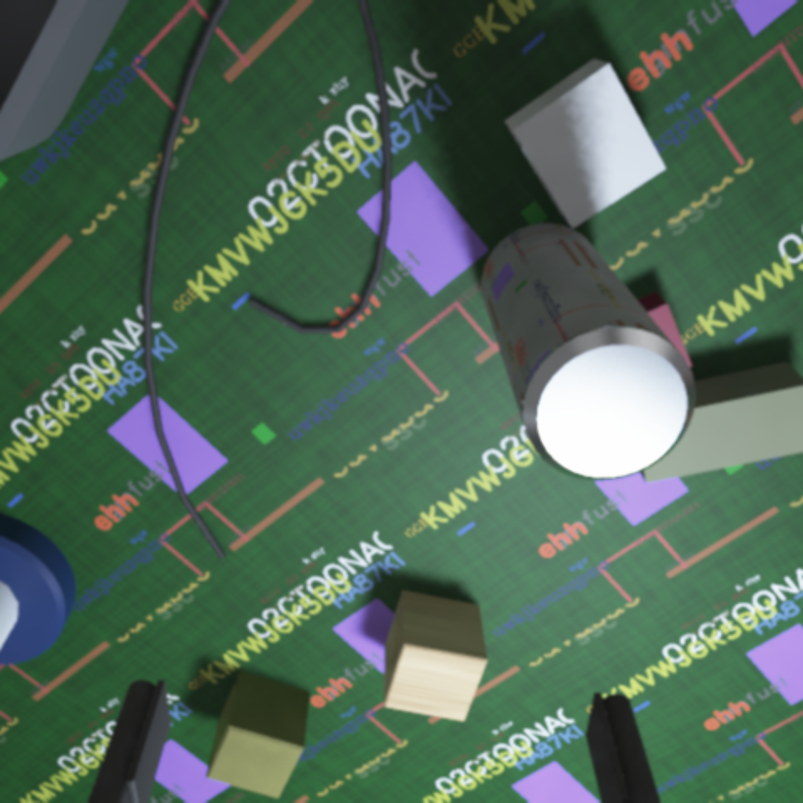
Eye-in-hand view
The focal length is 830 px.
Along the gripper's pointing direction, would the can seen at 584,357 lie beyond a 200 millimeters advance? no
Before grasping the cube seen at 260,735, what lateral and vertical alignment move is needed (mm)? Shift it 67 millimeters to the left and 249 millimeters down.
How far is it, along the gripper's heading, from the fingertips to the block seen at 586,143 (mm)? 228 millimeters from the fingertips.
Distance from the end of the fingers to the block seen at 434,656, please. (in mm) It's 276 millimeters.
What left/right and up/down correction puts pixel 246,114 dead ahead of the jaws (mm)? Shift it 60 millimeters to the left and 58 millimeters up.
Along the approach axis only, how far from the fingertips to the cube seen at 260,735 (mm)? 194 millimeters or so.
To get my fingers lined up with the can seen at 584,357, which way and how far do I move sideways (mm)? Maybe 59 millimeters to the right.
